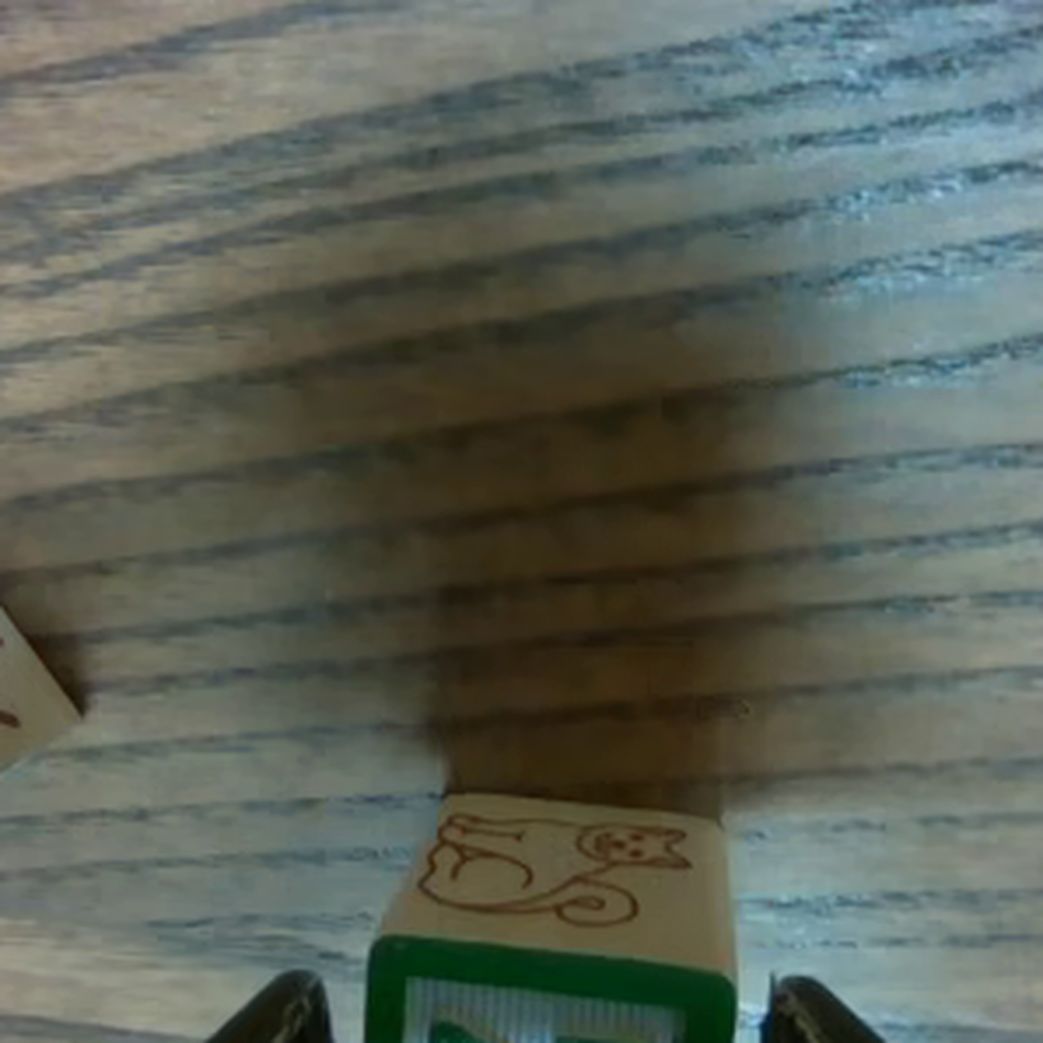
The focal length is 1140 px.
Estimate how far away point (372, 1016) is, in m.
0.09
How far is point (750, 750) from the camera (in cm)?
11.6
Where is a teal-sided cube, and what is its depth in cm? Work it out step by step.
Pixel: (554, 957)
Endpoints: (370, 1018), (733, 1036)
Apparent size = sqrt((733 - 370)**2 + (1036 - 1018)**2) = 363 px
True size ~ 2.9 cm
Distance = focal length * true size / apparent size = 1140 * 2.9 / 363 = 9.1 cm
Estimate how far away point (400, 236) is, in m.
0.11
